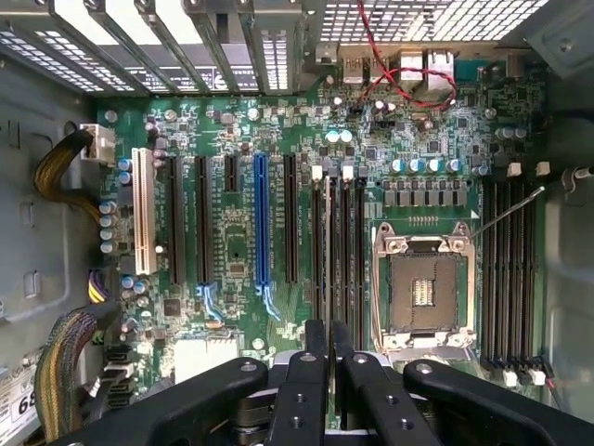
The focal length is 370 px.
Which is nearer in depth, the spot at 369,154 or the spot at 393,24? -> The spot at 393,24
Tell me the distance from the camera to the spot at 87,359. -> 0.252 metres
What is the distance between the camera and the motherboard at 242,242? -> 0.260 metres
What's the camera's distance to the spot at 210,38? -> 0.174 metres
How far does the motherboard at 242,242 sit from the spot at 369,154? -> 0.110 metres
How far off is the spot at 558,215 from whoever took this picture? -> 0.258 metres
The spot at 574,186 — depth? -> 0.241 metres
How much distance separates the camera from the spot at 586,105? -> 0.227 metres
